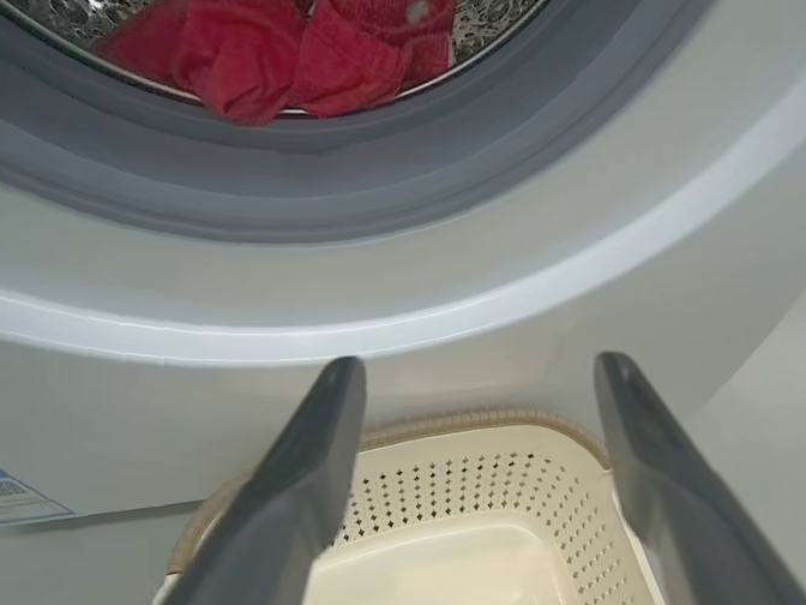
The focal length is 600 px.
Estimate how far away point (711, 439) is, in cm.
53.7
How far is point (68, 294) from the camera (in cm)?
26.8
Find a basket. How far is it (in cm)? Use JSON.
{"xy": [485, 604], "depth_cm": 43.1}
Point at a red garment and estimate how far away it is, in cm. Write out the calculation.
Position in the image: (378, 36)
Edges: (299, 59), (450, 32)
Size in pixels = √((450 − 299)² + (59 − 32)²) = 153 px
True size ≈ 7.7 cm
Depth = focal length × true size ÷ size in pixels = 600 × 7.7 ÷ 153 = 30.2 cm
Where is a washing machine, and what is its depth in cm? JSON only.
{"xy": [47, 274], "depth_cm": 25.7}
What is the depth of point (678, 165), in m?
0.274
